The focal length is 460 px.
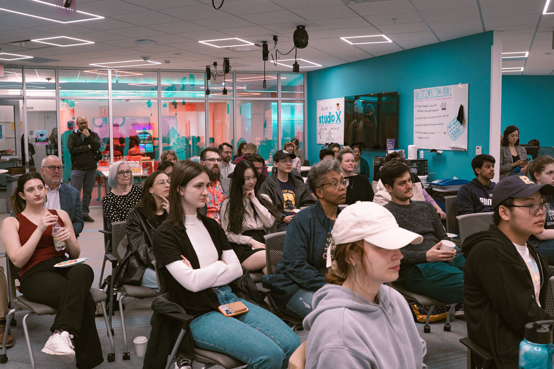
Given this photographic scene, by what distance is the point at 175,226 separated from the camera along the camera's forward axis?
2552 millimetres

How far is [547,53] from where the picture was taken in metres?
9.76

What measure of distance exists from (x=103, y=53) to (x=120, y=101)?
263 centimetres

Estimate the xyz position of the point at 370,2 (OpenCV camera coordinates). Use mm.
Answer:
(1161, -2262, 5689)

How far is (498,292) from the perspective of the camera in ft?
6.38

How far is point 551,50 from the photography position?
30.9 feet

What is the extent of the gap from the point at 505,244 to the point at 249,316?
1.29 meters

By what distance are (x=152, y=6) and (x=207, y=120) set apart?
6770 millimetres

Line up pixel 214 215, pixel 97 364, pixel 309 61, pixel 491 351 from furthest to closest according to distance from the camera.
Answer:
1. pixel 309 61
2. pixel 214 215
3. pixel 97 364
4. pixel 491 351

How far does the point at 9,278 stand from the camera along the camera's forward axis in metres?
3.32

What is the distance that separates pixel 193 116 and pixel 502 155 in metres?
7.82

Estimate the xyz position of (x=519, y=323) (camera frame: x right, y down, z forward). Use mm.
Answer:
(1009, 577, 1934)

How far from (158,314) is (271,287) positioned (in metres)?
0.77

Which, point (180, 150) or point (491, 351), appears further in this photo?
point (180, 150)

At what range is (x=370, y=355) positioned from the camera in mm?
1296

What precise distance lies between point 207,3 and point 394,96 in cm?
512

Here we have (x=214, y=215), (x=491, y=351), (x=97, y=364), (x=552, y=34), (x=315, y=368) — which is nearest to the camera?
(x=315, y=368)

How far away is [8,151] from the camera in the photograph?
10.9 metres

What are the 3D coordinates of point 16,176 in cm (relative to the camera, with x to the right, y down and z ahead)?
(-532, -16, 931)

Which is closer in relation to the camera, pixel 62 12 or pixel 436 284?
pixel 436 284

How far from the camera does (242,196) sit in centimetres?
415

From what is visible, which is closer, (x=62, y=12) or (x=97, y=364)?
(x=97, y=364)

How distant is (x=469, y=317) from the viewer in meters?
2.10
